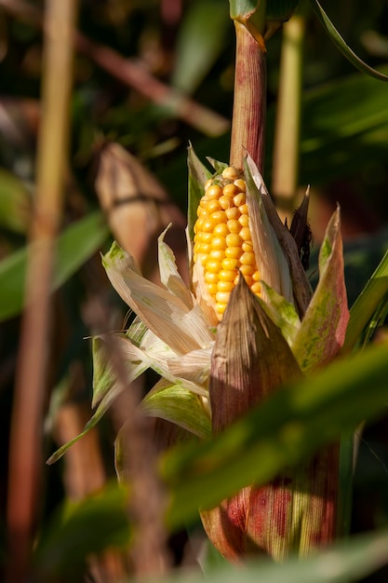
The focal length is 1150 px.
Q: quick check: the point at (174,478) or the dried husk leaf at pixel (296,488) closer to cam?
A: The point at (174,478)
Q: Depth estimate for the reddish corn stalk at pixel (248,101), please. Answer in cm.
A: 72.8cm
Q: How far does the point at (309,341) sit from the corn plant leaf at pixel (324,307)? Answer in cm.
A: 2.3cm
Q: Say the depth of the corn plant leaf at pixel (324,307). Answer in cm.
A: 68.5cm
